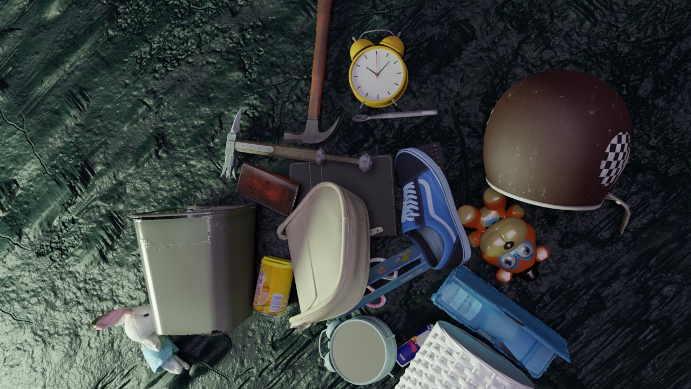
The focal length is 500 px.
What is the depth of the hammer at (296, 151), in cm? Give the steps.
Edges: (233, 119), (370, 169)
Physical span parallel to the image plane ≈ 28.2 cm
Apparent span = sqrt((370 - 233)^2 + (169 - 119)^2) = 146 px
Depth = focal length * physical span / apparent span = 500 * 28.2 / 146 = 96.6 cm
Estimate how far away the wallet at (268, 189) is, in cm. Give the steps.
Edges: (239, 175), (295, 201)
Physical span parallel to the image plane ≈ 12.1 cm
Apparent span = sqrt((295 - 239)^2 + (201 - 175)^2) = 62 px
Depth = focal length * physical span / apparent span = 500 * 12.1 / 62 = 97.6 cm
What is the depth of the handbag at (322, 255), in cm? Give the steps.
Edges: (327, 182), (327, 320)
Physical span parallel to the image plane ≈ 25.2 cm
Apparent span = 320 - 182 = 138 px
Depth = focal length * physical span / apparent span = 500 * 25.2 / 138 = 91.3 cm
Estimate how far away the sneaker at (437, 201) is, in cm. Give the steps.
Edges: (404, 148), (446, 268)
Physical span parallel to the image plane ≈ 22.6 cm
Apparent span = sqrt((446 - 404)^2 + (268 - 148)^2) = 127 px
Depth = focal length * physical span / apparent span = 500 * 22.6 / 127 = 89.0 cm
